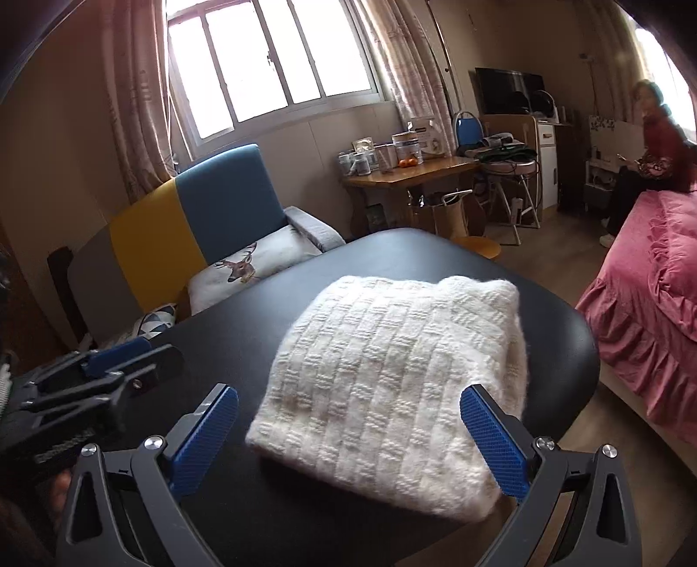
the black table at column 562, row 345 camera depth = 24.9 cm
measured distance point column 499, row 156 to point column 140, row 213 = 172.0 cm
